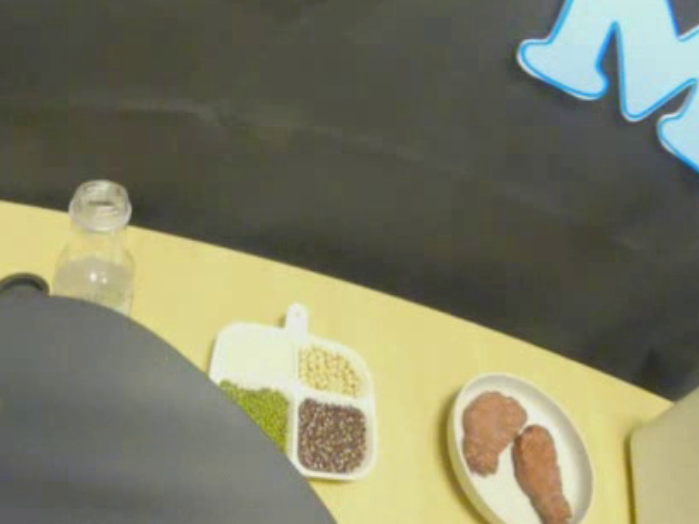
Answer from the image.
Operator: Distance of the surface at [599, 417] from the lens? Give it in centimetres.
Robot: 75.7 centimetres
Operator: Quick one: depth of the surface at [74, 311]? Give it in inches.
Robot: 9.2 inches
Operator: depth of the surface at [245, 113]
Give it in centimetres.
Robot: 58.2 centimetres
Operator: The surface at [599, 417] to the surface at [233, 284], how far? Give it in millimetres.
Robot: 587 millimetres
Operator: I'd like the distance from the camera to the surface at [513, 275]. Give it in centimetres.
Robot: 77.8 centimetres
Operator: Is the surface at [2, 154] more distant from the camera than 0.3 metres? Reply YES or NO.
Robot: YES
